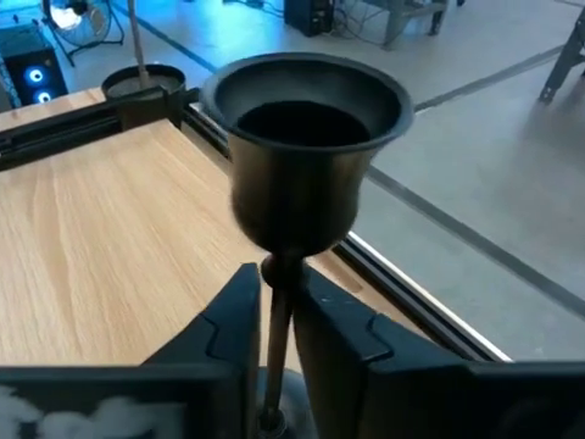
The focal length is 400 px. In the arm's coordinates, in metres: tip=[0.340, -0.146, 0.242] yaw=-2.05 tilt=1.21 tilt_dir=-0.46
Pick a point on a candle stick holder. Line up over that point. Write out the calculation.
Candle stick holder: at (302, 159)
Where the gripper would land: (281, 438)
Error right in the picture: about 0.002 m
Error up in the picture: about -0.013 m (measured in the arm's xy plane; from this camera angle, the point appears above the landing spot)
Picture right, in the arm's axes = (cos(yaw), sin(yaw)) = (cos(-2.05), sin(-2.05)) = (-0.461, -0.887)
Picture up, in the arm's axes = (-sin(yaw), cos(yaw)) = (0.887, -0.461)
Move = error right * picture right + error up * picture up = 0.002 * (-0.461, -0.887) + (-0.013) * (0.887, -0.461) = (-0.012, 0.004) m
Target = tip + move = (0.340, -0.146) + (-0.012, 0.004) = (0.328, -0.142) m
Distance to move = sqrt((-0.012)^2 + 0.004^2) = 0.013 m
Already lined up (within 0.02 m)? 0.013 < 0.02, so yes
